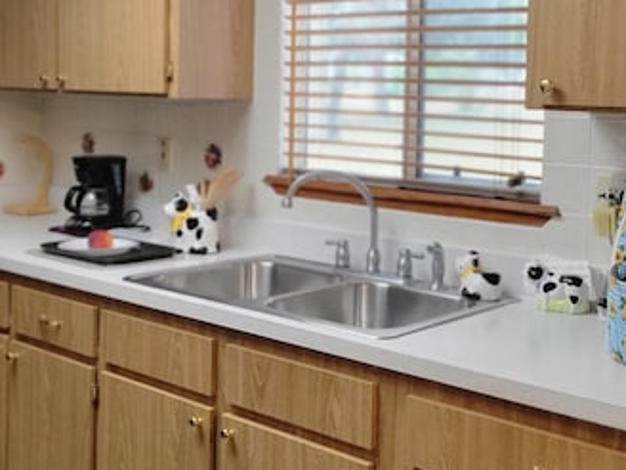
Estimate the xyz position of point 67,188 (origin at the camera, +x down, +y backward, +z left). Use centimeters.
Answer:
(-18, -354, 92)

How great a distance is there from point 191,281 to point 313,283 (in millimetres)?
326

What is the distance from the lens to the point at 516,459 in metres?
1.62

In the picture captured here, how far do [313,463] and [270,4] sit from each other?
144cm

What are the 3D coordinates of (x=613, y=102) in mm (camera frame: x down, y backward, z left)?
(-252, -1766, -573)

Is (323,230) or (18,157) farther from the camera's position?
(18,157)

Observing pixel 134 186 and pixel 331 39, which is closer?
pixel 331 39

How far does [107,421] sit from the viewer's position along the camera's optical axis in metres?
2.41

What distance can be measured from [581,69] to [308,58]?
3.72ft

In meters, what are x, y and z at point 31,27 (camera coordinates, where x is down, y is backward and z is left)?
(-0.69, -3.09, 0.93)

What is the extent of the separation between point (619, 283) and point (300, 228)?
1.24 m

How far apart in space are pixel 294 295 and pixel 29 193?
1.68m

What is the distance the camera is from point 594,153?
2.12 metres

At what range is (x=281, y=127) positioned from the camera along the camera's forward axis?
9.27 ft

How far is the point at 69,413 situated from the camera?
2515 millimetres

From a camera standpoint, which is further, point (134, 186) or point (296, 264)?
point (134, 186)

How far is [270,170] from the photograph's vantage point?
285 centimetres

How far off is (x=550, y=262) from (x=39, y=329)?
4.45 ft

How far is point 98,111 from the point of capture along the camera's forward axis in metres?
3.38

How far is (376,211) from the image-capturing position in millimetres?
2495

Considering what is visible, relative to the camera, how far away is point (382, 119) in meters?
2.67
